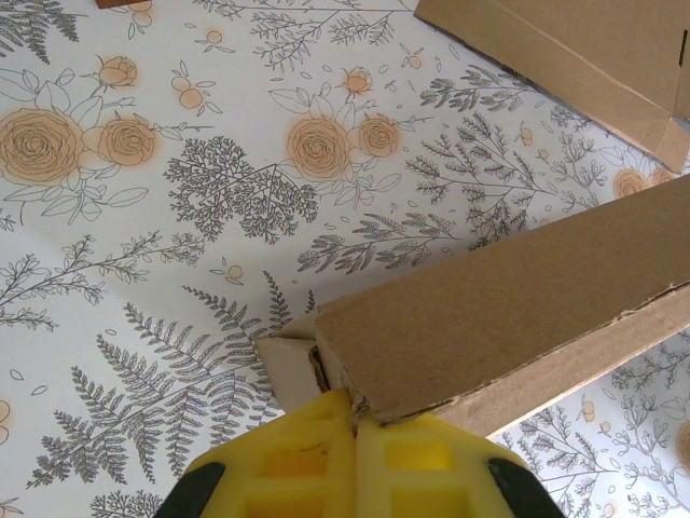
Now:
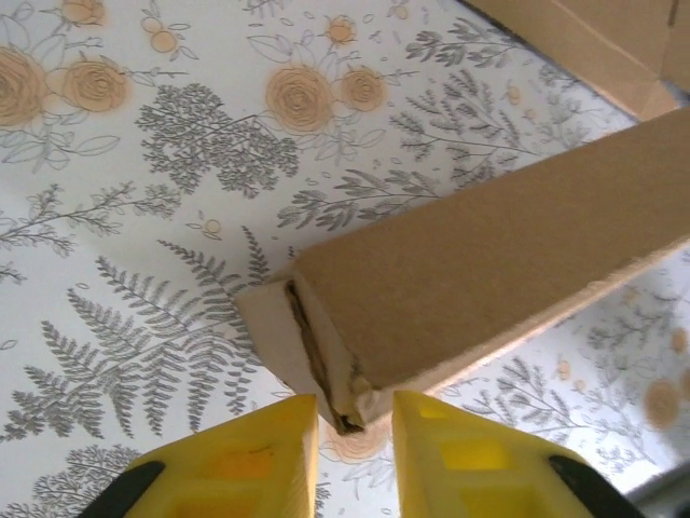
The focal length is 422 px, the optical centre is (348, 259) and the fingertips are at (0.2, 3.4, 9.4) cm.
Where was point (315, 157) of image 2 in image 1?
[333, 202]
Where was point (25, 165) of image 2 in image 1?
[61, 217]
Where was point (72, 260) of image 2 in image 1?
[102, 307]
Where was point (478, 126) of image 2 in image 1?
[492, 168]
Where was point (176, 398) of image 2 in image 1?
[197, 443]
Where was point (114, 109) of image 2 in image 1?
[145, 162]
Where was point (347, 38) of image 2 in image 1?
[363, 88]
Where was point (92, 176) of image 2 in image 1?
[122, 226]
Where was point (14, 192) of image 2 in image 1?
[50, 243]
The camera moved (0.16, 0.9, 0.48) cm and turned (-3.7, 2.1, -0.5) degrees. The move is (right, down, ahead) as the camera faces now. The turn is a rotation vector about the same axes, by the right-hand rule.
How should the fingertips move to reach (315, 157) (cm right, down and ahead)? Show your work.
Same point in image 1: (333, 202)
Lens distortion: small
With the camera's turn undone = (333, 202) rotated by (3.7, -2.1, 0.5) degrees = (318, 174)
Shift in y = 174 - 157 = 17 px
Pixels from centre = 174 - 259 = -85 px
Depth = (focal length * move down - pixels from centre * move ahead) / shift = (422 * 0.9 - (-85) * 0.48) / 17 = (379.8 - (-40.8)) / 17 = 420.6 / 17 = 24.7 cm
Right of the camera = (x - centre x) * depth / focal length = (315 - 348) * 24.7 / 422 = -1.9 cm
Down from the camera = (y - centre y) * depth / focal length = (157 - 259) * 24.7 / 422 = -6.0 cm
From the fingertips = (right, down, depth) - fingertips = (-1.9, -6.0, 24.7) - (0.2, 3.4, 9.4) = (-2.1, -9.4, 15.3) cm
Between the fingers? no
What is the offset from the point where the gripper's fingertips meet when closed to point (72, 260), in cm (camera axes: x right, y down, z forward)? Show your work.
Same point in image 1: (102, 307)
Lens distortion: small
With the camera's turn undone = (102, 307) rotated by (3.7, -2.1, 0.5) degrees = (82, 278)
Shift in y = 278 - 260 = 18 px
Pixels from centre = 278 - 259 = 19 px
Depth = (focal length * move down - pixels from centre * move ahead) / shift = (422 * 0.9 - 19 * 0.48) / 18 = (379.8 - 9.12) / 18 = 370.68 / 18 = 20.6 cm
Right of the camera ≈ -13.7 cm
Down from the camera ≈ 0.0 cm
From the fingertips = (right, down, depth) - fingertips = (-13.7, 0.0, 20.6) - (0.2, 3.4, 9.4) = (-13.9, -3.4, 11.2) cm
Between the fingers? no
